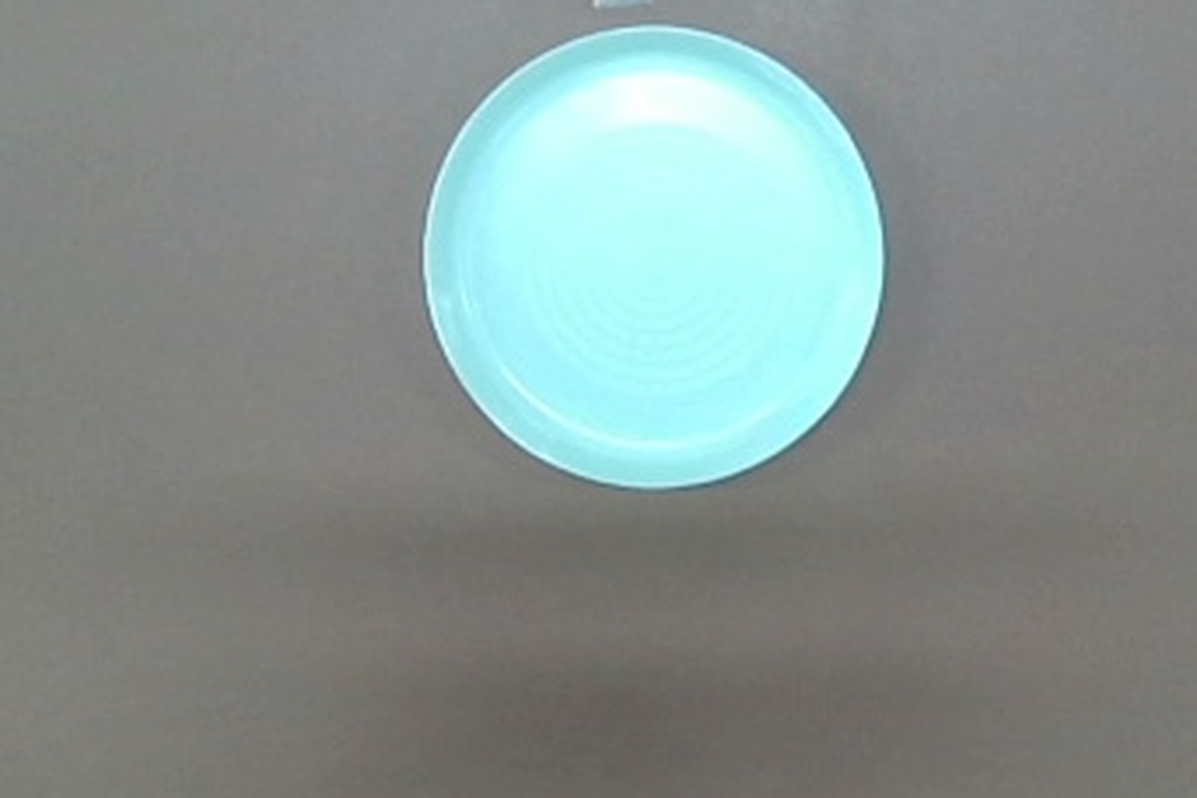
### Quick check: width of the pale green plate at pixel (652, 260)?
The width of the pale green plate at pixel (652, 260) is 0.186 metres.

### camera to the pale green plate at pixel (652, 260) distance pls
Looking through the camera, the pale green plate at pixel (652, 260) is about 0.559 metres away.

